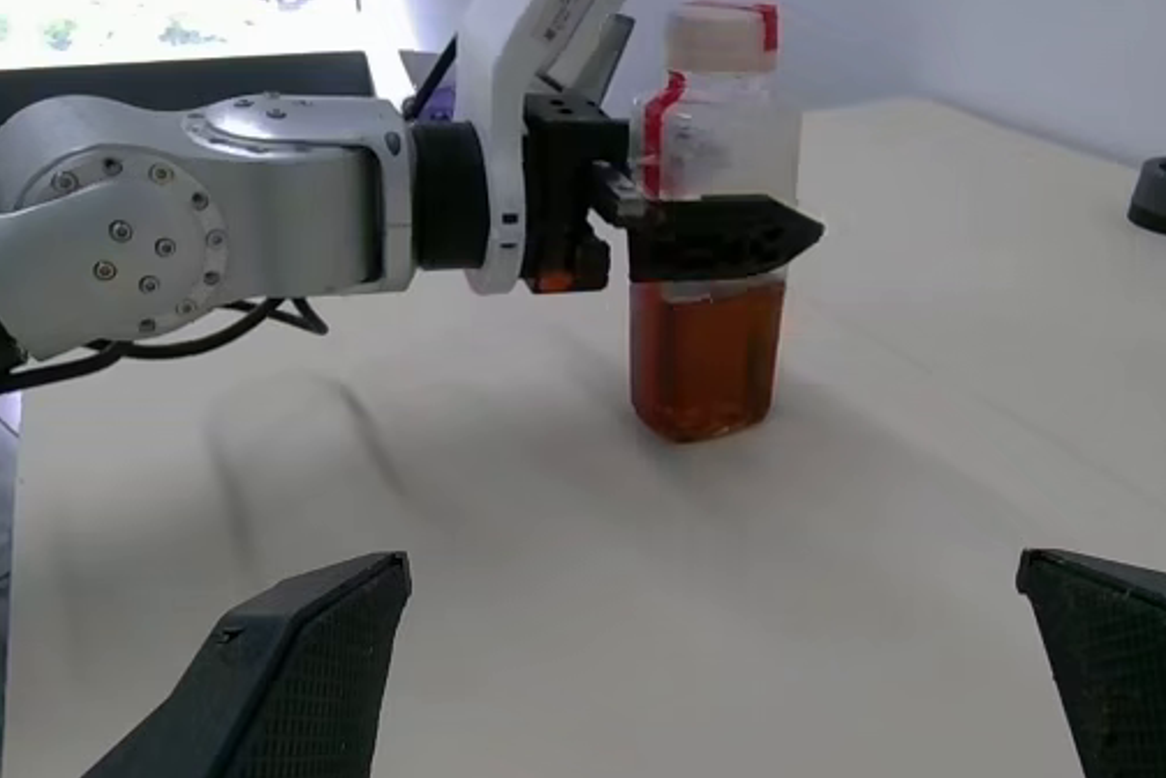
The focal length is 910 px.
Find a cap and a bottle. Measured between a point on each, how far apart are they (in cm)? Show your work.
Cap: at (732, 38), depth ~ 32.6 cm
Bottle: at (716, 135), depth ~ 33.3 cm
Offset in the image plane ~ 3.3 cm
Depth offset = 33.3 - 32.6 = 0.7 cm
Total distance = sqrt(offset in the image plane**2 + depth offset**2) = sqrt(3.3**2 + 0.7**2) = 3.4 cm
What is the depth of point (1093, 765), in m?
0.09
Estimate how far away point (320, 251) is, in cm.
30.4
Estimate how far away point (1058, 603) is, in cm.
9.7
